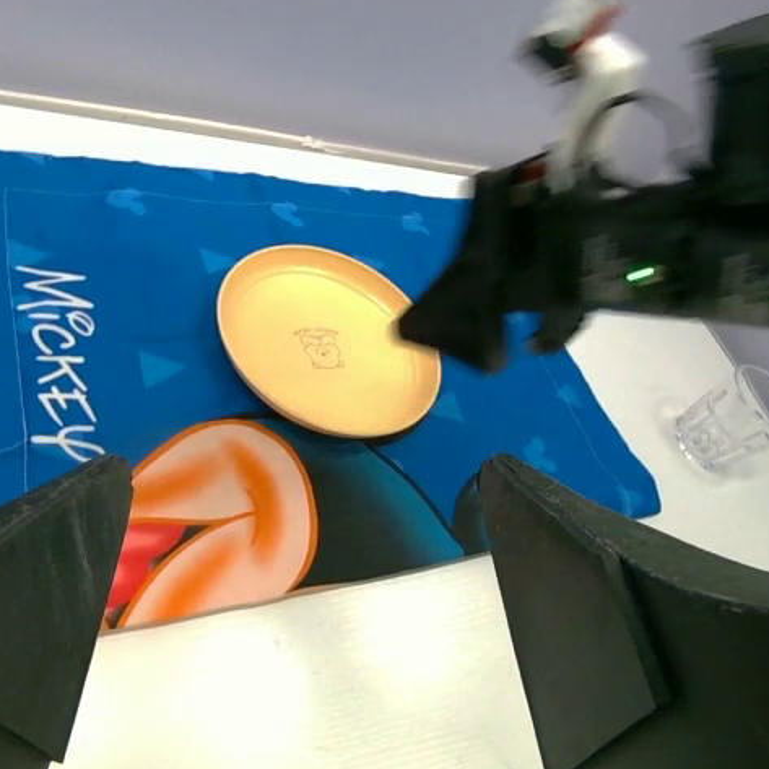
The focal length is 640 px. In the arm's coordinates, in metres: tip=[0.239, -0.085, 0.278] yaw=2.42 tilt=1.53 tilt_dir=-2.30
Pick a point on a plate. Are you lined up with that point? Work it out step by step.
Plate: pixel (304, 312)
Where the gripper would land if lowered vertically: (148, 694)
Error right in the image ≈ 0.082 m
Error up in the image ≈ 0.312 m
Image right, in the arm's axes = (cos(yaw), sin(yaw)) = (cos(2.42), sin(2.42)) = (-0.751, 0.661)
Image up, in the arm's axes = (-sin(yaw), cos(yaw)) = (-0.661, -0.751)
Move = error right × image right + error up × image up = 0.082 × (-0.751, 0.661) + 0.312 × (-0.661, -0.751) = (-0.268, -0.180) m
New position = tip + move = (0.239, -0.085) + (-0.268, -0.180) = (-0.029, -0.265) m
Distance to move = √((-0.268)² + (-0.180)²) = 0.323 m
Lined up (within 0.02 m)? 0.323 ≥ 0.02, so no
